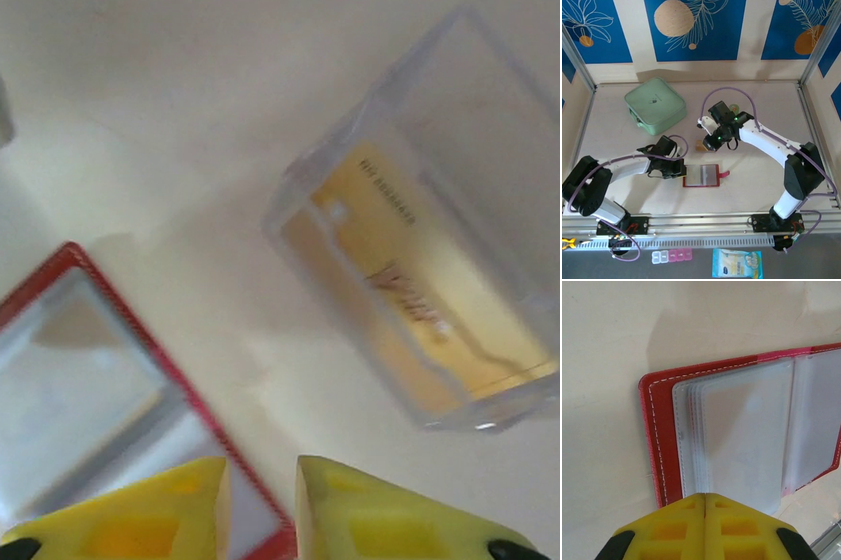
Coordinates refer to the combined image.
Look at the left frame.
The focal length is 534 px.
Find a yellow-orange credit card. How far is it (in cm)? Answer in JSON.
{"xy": [422, 290], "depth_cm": 17.0}
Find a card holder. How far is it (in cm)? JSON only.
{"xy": [69, 388], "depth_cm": 21.4}
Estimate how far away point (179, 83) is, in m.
0.218
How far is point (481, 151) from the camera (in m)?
0.199
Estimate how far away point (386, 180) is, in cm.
16.2
